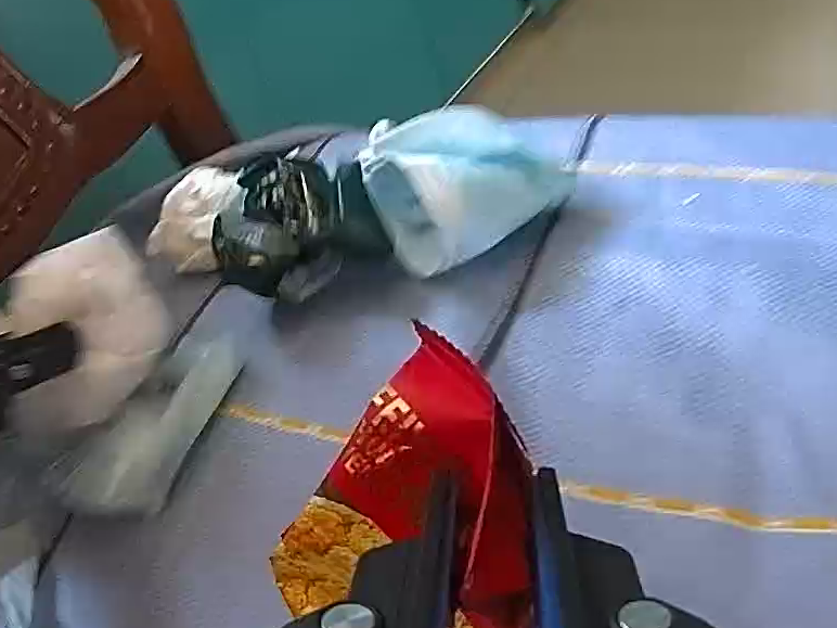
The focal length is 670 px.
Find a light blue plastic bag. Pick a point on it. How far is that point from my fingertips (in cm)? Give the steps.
Where the fingertips would meet: pixel (504, 506), depth ≈ 12.9 cm
Light blue plastic bag: pixel (450, 179), depth ≈ 25.2 cm
Forward = object depth − fingertip depth = 25.2 − 12.9 = 12.3 cm
Right of the fingertips ≈ -2.0 cm
Down from the fingertips ≈ -9.2 cm
Distance = √(forward² + right² + down²) = √(12.3² + (-2.0)² + (-9.2)²) = 15.5 cm
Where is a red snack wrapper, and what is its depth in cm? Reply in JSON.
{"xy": [438, 414], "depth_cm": 12.5}
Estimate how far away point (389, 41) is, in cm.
99.3
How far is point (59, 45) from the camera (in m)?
0.509
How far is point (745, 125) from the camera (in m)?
0.299
